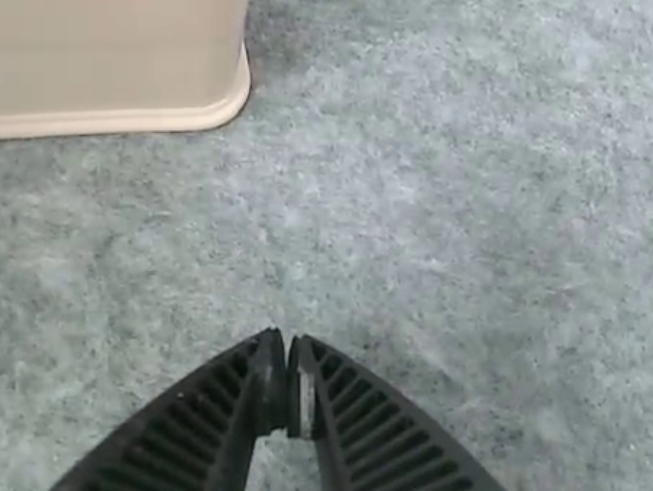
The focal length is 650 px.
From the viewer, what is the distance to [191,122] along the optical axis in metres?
0.193

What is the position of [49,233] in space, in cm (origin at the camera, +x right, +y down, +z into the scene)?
(-7.4, -0.3, 17.7)

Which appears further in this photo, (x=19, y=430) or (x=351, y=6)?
(x=351, y=6)

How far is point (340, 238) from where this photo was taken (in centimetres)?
19.0

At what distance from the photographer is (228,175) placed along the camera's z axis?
19.2 centimetres

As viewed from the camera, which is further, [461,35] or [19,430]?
[461,35]

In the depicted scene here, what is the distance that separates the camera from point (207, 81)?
18.2 cm

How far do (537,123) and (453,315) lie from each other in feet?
0.255

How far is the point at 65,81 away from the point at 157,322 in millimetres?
66

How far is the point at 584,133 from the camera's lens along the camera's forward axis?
22.2 centimetres

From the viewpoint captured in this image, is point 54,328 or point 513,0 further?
point 513,0

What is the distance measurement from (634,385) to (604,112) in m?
0.096

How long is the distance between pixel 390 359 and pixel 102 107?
0.346 feet

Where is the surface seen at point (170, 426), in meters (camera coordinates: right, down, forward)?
(-0.024, 0.028, 0.102)

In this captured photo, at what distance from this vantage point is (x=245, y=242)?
185mm

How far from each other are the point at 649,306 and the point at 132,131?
0.536 feet

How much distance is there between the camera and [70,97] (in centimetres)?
17.5

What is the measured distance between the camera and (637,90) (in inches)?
9.22

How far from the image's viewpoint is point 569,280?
0.198m

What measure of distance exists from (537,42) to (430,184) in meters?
0.076

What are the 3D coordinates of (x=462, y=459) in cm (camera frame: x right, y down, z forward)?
(2.0, 3.1, 9.5)
